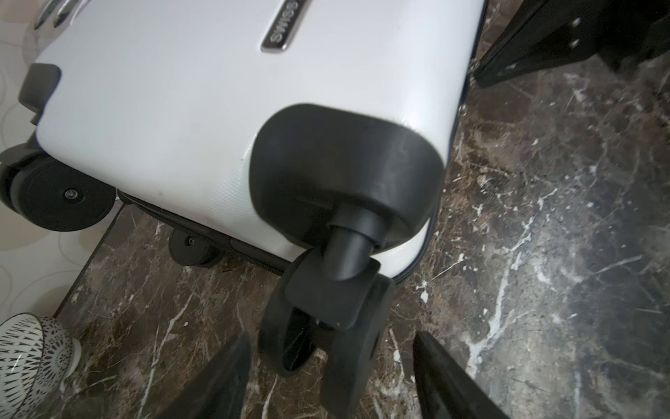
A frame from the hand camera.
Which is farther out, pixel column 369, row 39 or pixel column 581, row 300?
Pixel column 581, row 300, it's more distant.
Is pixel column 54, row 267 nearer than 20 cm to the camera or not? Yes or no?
No.
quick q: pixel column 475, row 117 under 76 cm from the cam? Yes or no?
Yes.
